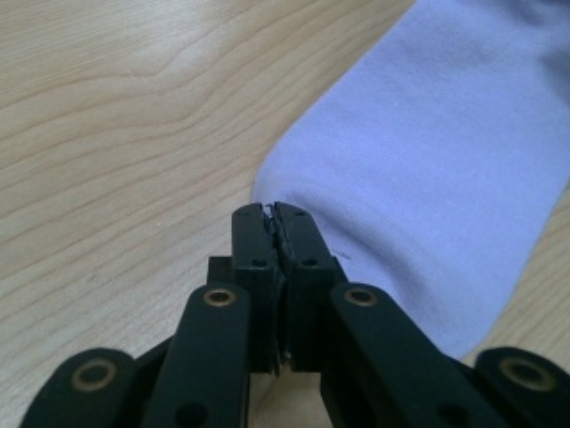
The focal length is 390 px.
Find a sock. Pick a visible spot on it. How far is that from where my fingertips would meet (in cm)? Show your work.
Where the fingertips would meet: at (261, 239), depth ≈ 11.4 cm
Sock: at (431, 156), depth ≈ 11.4 cm
Ahead = object depth - fingertip depth = 11.4 - 11.4 = 0.0 cm
Right of the fingertips ≈ 5.1 cm
Down from the fingertips ≈ -2.5 cm
Distance = √(ahead² + right² + down²) = √(0.0² + 5.1² + (-2.5)²) = 5.7 cm
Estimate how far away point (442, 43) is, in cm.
12.7
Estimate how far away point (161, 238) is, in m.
0.115
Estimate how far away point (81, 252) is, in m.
0.110
